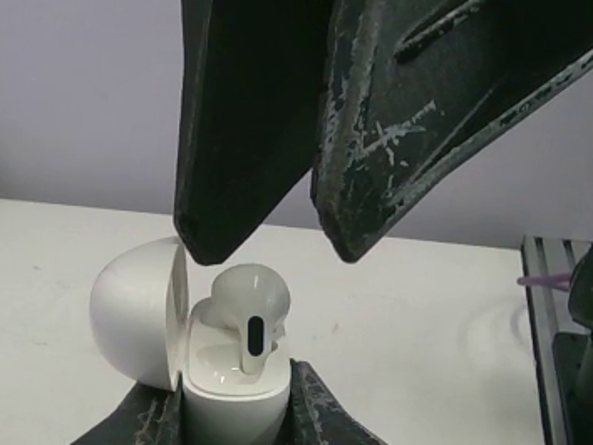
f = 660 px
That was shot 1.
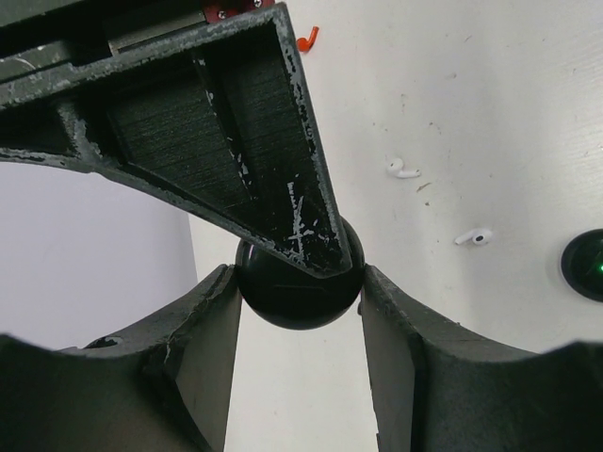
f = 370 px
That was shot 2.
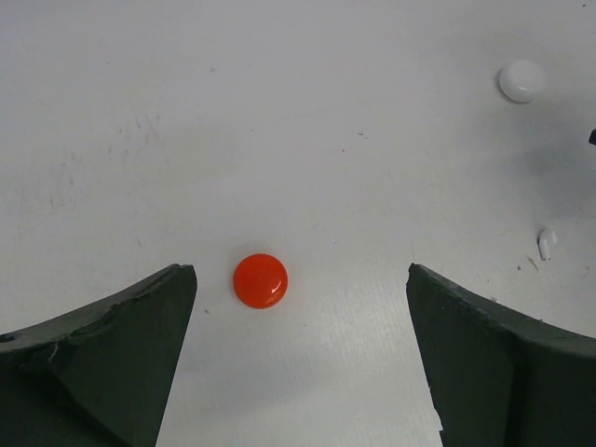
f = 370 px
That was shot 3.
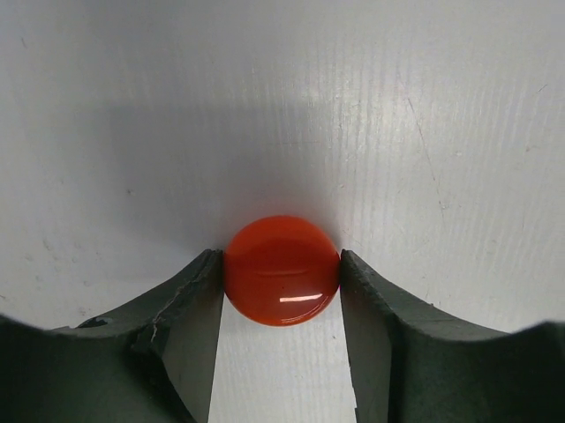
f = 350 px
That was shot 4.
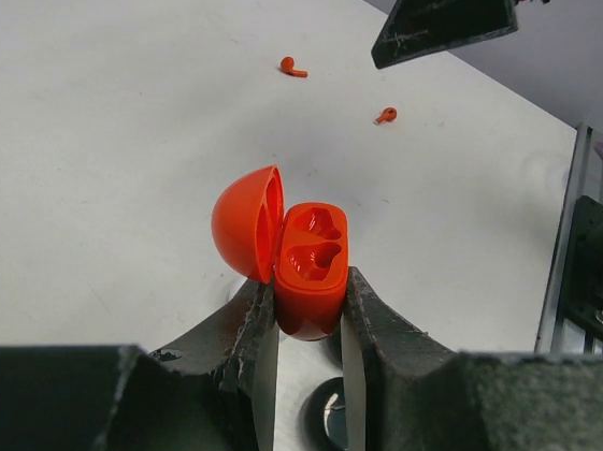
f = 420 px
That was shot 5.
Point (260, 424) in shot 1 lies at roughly 11 cm from the camera.
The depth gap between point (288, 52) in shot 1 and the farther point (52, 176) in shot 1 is 72 cm.
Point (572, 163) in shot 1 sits 74 cm from the camera.
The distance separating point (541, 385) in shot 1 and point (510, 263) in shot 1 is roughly 20 cm.
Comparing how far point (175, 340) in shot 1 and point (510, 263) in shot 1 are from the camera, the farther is point (510, 263) in shot 1.
